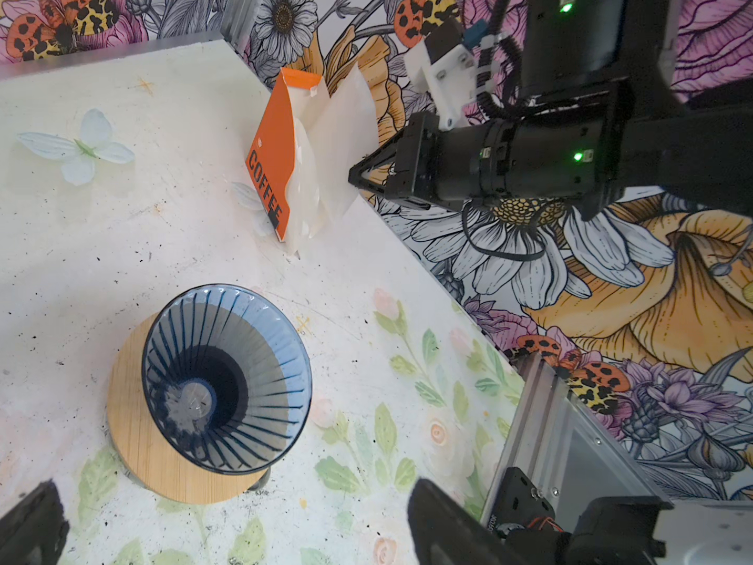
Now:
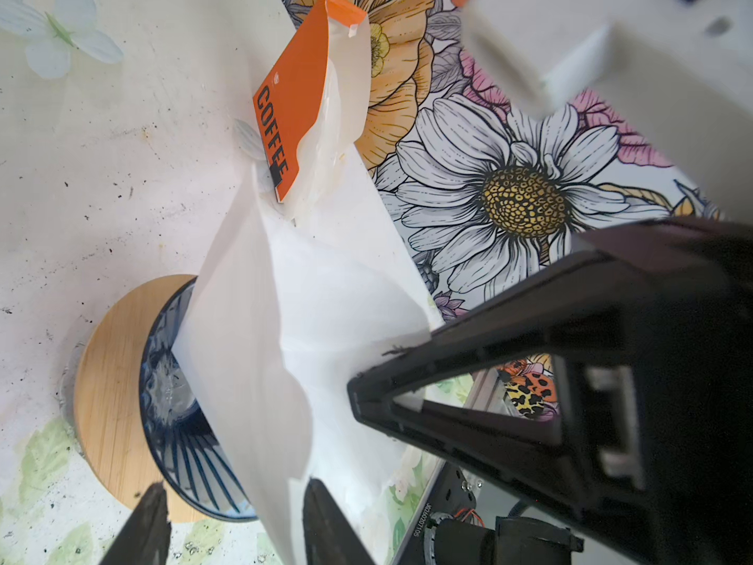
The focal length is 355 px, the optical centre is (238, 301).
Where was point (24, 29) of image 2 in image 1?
[60, 154]
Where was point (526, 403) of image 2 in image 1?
[597, 398]
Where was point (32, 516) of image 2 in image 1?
[90, 533]
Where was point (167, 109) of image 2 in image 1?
[173, 186]
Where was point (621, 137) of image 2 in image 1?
hidden
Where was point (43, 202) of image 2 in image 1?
[82, 275]
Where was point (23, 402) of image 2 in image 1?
[77, 435]
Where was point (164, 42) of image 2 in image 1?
[166, 137]
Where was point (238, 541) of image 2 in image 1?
[281, 556]
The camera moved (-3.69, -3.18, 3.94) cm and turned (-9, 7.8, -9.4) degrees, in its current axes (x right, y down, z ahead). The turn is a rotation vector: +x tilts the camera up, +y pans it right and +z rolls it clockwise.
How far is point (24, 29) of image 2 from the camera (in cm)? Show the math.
Match in image 1: (60, 154)
Lens distortion: small, but non-square pixels can throw off triangulation
Depth ≈ 29.3 cm
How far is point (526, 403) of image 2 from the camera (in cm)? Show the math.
Match in image 1: (597, 398)
Lens distortion: small
Corrected for the turn = (597, 398) rotated by (9, -7.8, 9.4) degrees = (487, 378)
Parallax in x = 487 - 526 = -39 px
Pixels from centre = 487 - 238 = 249 px
Depth = (focal length · move right - pixels from centre · move ahead) / parallax = (355 · (-3.69) - 249 · 3.94) / (-39) = (-1309.95 - 981.06) / (-39) = -2291.01 / (-39) = 58.7 cm
